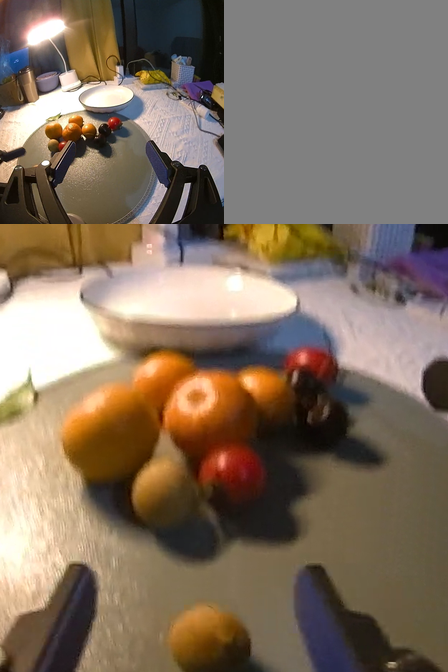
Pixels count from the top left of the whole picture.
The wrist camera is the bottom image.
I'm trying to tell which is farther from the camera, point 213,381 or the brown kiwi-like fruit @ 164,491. point 213,381
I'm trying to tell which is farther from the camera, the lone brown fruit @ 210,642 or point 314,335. point 314,335
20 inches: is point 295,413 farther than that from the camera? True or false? False.
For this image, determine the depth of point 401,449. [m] 0.241
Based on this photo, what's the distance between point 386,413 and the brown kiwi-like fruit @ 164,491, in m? 0.170
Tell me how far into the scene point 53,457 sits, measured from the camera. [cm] 20.6
